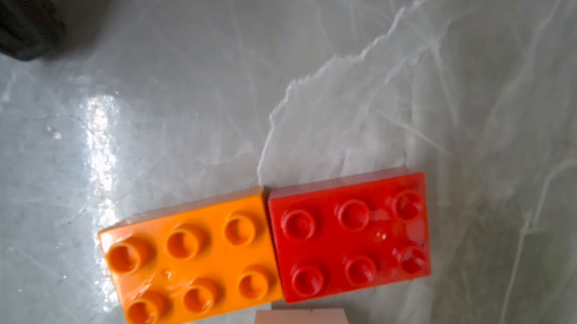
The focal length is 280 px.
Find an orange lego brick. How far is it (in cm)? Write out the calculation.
Position in the image: (189, 256)
Edge pixels: (112, 280), (271, 241)
Span in pixels = √((271 - 112)² + (280 - 241)²) = 164 px
Actual span ≈ 4.7 cm
Depth = focal length · actual span / span in pixels = 280 · 4.7 / 164 = 8.0 cm
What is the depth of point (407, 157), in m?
0.104
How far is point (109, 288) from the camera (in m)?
0.103
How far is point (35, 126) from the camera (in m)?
0.092
